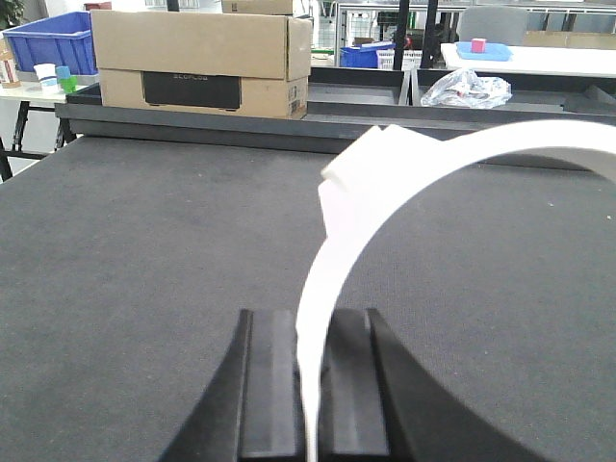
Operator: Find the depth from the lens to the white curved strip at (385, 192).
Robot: About 11.5cm from the camera.
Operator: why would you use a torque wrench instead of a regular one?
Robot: It lets you tighten a fastener to a set torque so it's neither too loose nor over-tightened.
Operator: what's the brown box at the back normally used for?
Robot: Packing, shipping or storing items
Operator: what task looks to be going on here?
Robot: It isn't clear, since the work surface is mostly empty apart from a white curved piece close to the camera.
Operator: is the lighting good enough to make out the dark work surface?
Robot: Yes, the scene is evenly lit and the dark surface is clearly visible.
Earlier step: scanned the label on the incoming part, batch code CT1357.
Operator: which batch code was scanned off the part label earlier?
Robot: The scanned batch code was CT1357.
